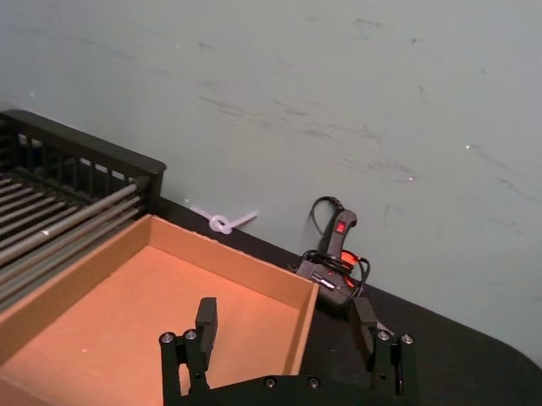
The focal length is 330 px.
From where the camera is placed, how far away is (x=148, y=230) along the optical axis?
37.3 centimetres

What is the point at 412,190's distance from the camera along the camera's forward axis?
372 mm

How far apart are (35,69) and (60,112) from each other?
67 millimetres

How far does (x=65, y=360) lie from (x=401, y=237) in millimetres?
352

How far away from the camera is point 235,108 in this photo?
1.334ft

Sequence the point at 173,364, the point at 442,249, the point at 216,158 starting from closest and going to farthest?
the point at 173,364, the point at 442,249, the point at 216,158

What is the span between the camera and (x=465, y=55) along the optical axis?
31.1 centimetres

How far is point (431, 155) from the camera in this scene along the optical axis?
35.3 centimetres

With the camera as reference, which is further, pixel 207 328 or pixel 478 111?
pixel 478 111

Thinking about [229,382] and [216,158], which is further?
[216,158]

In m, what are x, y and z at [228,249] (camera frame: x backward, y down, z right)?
(-0.357, 0.044, -0.048)

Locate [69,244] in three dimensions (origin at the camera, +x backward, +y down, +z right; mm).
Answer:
(-276, 30, -169)

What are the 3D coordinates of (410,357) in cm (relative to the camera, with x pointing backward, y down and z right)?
(-14.5, 6.6, 6.0)

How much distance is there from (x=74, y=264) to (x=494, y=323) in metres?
0.46

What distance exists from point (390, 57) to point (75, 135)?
35.8cm

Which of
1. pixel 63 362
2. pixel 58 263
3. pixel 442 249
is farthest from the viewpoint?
pixel 442 249

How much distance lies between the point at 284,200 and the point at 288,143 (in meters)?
0.07

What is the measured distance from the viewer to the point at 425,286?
1.346ft

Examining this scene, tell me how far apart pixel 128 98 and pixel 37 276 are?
286 millimetres

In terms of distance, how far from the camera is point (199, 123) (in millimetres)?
429

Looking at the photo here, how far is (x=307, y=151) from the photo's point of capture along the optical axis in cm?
39.6

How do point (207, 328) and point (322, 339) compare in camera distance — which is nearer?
point (207, 328)

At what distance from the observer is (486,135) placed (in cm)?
32.9
